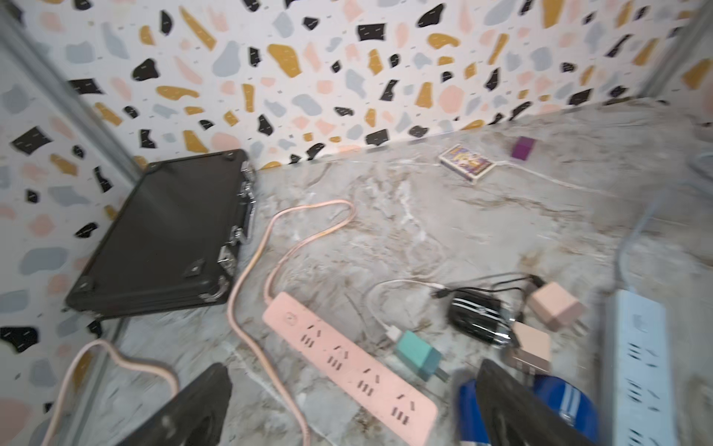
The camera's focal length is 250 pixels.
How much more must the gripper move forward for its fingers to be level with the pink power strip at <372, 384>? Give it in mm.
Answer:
108 mm
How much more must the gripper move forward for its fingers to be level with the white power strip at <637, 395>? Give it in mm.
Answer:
88 mm
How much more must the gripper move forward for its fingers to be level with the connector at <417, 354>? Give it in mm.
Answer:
125 mm
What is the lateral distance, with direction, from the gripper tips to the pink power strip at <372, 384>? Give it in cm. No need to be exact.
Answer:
right 2 cm
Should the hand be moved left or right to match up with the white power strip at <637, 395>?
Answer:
right
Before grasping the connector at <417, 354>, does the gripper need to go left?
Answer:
no
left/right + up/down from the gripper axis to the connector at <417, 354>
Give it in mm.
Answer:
right 71 mm and down 146 mm
